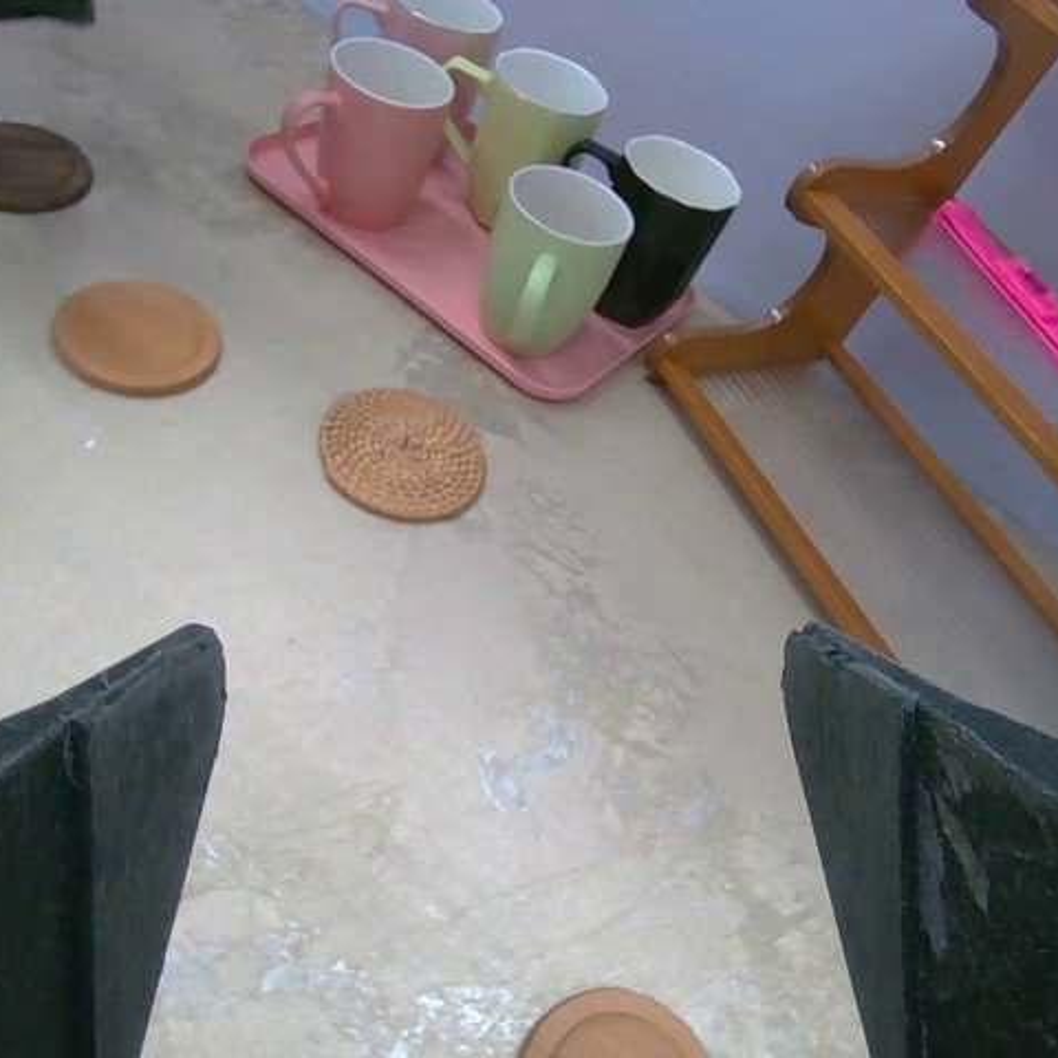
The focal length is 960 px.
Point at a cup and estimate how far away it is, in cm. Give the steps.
Pixel: (382, 104)
Endpoints: (296, 99), (433, 160)
Apparent size = sqrt((433 - 296)**2 + (160 - 99)**2) = 150 px
Real size ~ 9.6 cm
Distance from the camera = focal length * real size / apparent size = 960 * 9.6 / 150 = 61.4 cm
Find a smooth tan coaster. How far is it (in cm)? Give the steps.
Pixel: (135, 331)
Endpoints: (54, 338), (221, 338)
Apparent size = 221 - 54 = 167 px
Real size ~ 8.9 cm
Distance from the camera = focal length * real size / apparent size = 960 * 8.9 / 167 = 51.2 cm
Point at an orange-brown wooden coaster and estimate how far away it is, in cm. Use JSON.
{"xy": [622, 1015], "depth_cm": 39.6}
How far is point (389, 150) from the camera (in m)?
0.616
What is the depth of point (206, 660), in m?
0.141
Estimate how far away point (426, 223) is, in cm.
70.1
